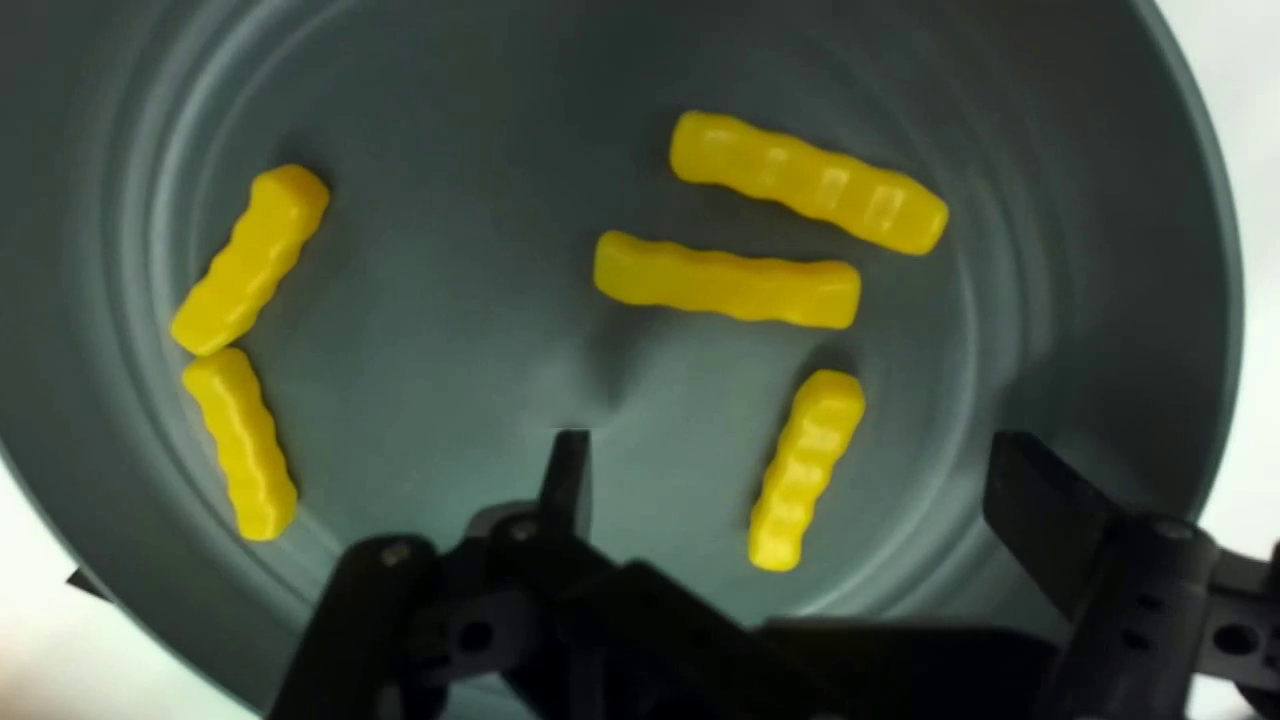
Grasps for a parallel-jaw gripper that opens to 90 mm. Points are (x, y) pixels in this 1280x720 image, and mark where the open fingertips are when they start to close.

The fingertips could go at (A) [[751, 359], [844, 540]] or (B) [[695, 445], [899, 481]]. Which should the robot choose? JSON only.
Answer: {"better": "B", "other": "slips"}

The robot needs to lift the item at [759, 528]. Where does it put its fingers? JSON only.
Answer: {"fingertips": [[727, 441], [866, 481]]}

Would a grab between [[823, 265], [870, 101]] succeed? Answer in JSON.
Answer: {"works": false, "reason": "blocked"}

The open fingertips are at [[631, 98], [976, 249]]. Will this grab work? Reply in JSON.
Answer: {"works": true}

